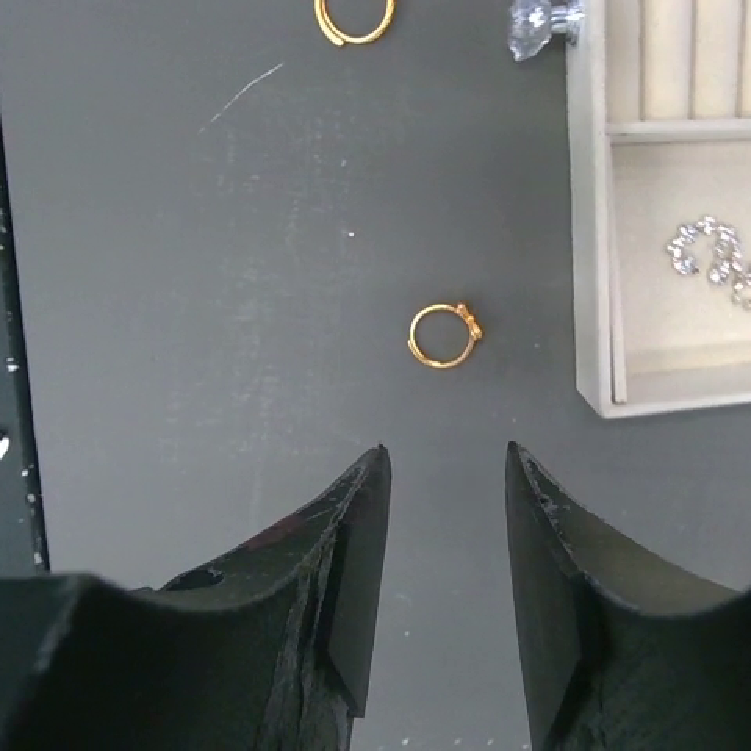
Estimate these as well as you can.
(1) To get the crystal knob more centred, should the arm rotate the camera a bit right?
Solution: yes
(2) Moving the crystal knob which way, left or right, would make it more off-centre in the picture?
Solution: right
